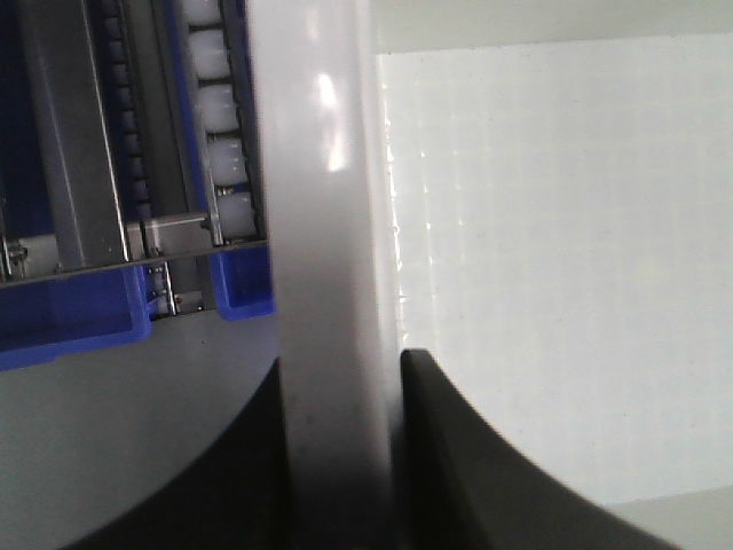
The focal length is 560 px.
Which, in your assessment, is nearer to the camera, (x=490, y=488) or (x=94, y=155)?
(x=490, y=488)

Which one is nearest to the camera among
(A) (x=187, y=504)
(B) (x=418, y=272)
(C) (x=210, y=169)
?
(A) (x=187, y=504)

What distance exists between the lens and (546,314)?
30.3cm

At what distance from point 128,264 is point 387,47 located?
0.642ft

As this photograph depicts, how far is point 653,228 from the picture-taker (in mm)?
305

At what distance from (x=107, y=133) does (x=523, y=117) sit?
0.777 feet

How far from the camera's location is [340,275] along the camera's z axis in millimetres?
81

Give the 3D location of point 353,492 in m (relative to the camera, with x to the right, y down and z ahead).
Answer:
(0.000, 0.036, 0.085)

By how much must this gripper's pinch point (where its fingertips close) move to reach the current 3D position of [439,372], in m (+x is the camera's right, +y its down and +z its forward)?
(0.016, -0.007, -0.015)

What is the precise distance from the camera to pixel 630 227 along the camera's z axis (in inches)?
12.01

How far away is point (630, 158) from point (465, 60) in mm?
104

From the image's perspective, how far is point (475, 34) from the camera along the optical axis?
0.272 metres

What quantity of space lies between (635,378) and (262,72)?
0.972ft

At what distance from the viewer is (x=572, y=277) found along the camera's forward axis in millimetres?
305

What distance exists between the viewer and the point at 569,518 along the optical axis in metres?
0.064

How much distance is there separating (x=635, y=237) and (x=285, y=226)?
277 millimetres

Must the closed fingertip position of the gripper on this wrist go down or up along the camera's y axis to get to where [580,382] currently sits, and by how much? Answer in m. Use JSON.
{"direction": "down", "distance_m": 0.040}

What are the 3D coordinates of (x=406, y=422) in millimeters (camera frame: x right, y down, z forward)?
(10, 32, 106)

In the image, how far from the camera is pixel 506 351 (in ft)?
0.981

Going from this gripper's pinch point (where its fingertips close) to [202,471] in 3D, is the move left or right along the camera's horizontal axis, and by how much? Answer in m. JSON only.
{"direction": "left", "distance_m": 0.021}

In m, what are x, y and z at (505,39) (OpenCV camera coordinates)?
(0.076, -0.106, 0.284)

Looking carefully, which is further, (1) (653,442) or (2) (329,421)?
(1) (653,442)

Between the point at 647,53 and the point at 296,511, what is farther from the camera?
the point at 647,53

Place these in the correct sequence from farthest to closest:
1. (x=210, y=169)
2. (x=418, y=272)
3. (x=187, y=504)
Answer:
(x=210, y=169) → (x=418, y=272) → (x=187, y=504)

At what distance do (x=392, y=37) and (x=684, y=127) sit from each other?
169 mm

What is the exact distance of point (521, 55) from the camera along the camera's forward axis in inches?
11.59

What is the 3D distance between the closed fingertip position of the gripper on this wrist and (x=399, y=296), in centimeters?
16.2
